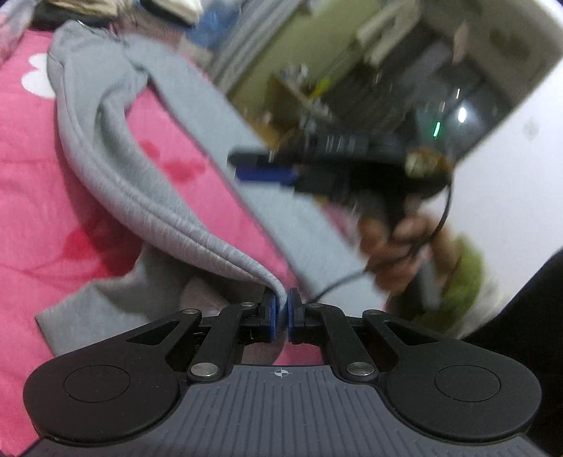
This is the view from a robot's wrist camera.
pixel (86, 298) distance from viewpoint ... 16.6 cm.
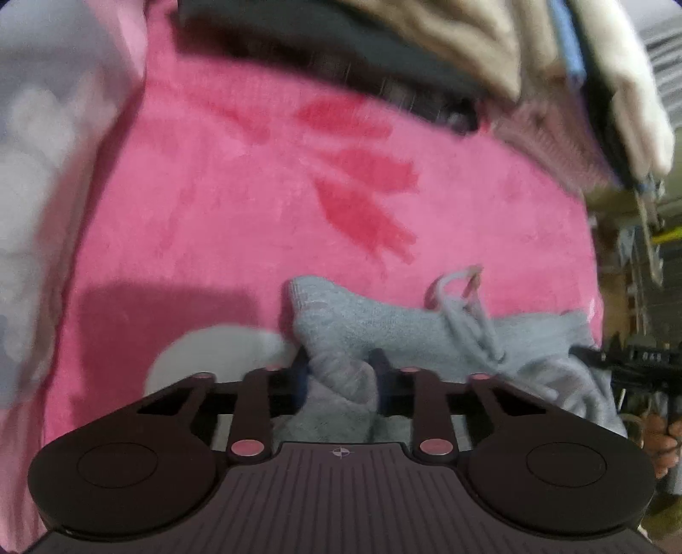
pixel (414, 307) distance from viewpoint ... 18.6 cm.
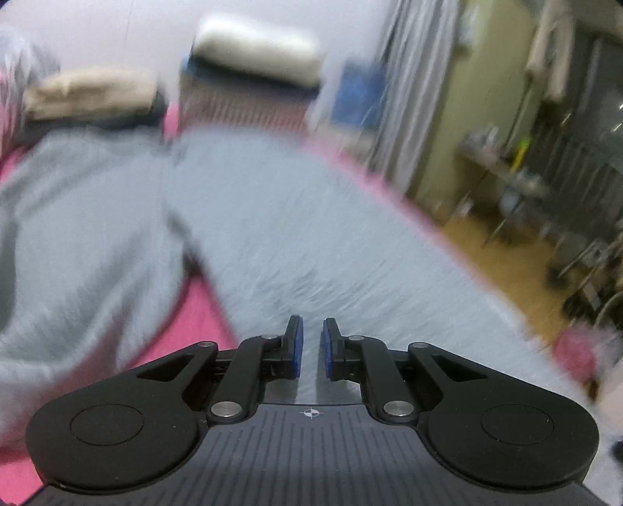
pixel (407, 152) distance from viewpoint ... 140.0 cm.
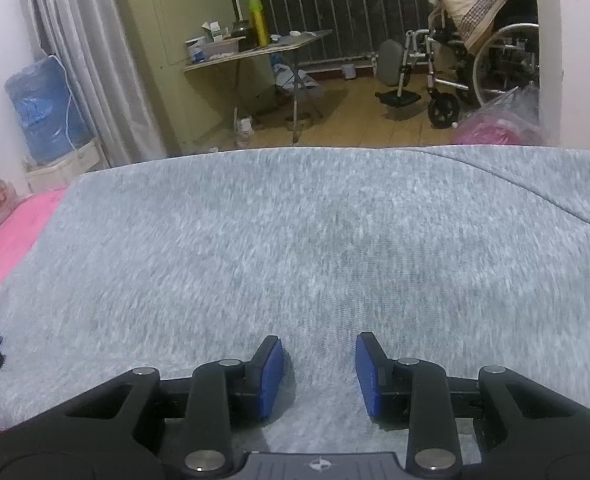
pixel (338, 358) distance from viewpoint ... 14.2 cm.
